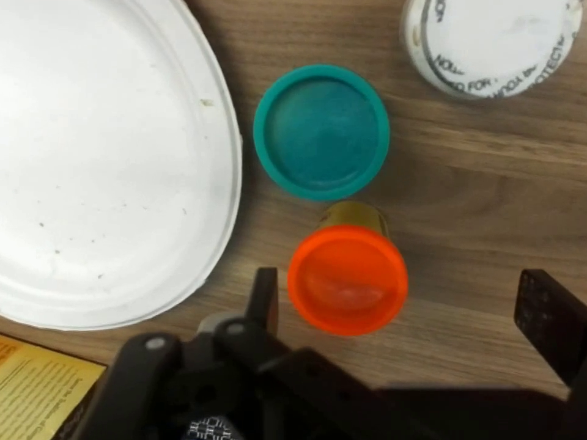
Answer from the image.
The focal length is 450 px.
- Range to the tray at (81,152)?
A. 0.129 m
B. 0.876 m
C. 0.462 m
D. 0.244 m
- D
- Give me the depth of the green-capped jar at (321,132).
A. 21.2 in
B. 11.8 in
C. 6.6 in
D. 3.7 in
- C
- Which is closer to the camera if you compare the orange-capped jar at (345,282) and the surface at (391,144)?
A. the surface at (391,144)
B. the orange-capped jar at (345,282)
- B
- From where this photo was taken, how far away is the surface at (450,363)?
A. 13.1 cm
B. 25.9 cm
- B
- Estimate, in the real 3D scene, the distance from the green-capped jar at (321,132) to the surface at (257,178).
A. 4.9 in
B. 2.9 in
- B
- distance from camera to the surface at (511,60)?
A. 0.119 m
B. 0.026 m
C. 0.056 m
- A
